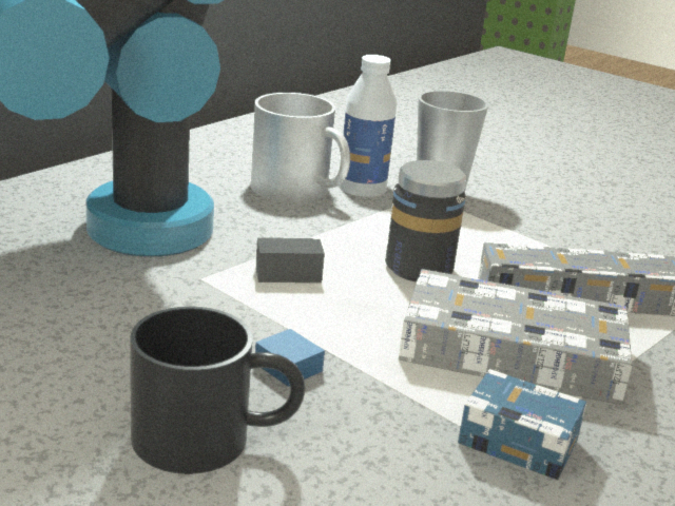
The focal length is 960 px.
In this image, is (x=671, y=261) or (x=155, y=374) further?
(x=671, y=261)

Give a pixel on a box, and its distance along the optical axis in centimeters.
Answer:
(518, 335), 74.0 centimeters

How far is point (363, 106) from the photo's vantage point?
3.351 feet

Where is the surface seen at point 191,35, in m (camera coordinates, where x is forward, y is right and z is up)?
(0.816, -0.125, 0.186)

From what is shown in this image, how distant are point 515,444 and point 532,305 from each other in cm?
16.8

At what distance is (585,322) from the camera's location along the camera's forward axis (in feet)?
2.527

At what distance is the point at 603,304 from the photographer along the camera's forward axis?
31.54 inches

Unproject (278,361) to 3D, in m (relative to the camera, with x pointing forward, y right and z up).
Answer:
(0.619, -0.038, -0.070)

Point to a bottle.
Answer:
(369, 129)

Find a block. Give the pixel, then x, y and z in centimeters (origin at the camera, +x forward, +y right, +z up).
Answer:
(294, 351), at (72.4, -3.2, -7.5)

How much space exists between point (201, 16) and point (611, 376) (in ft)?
1.499

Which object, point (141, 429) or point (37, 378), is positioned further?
point (37, 378)

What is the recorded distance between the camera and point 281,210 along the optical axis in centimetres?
101.0

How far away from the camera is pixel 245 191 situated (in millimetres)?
1047

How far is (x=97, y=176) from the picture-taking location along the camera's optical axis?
3.438 feet

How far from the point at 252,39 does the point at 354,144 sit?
1.151 ft

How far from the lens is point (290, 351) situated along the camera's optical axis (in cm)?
72.4

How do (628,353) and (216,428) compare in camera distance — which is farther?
(628,353)

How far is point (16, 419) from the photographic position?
0.649m

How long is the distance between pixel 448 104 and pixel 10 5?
0.527 metres
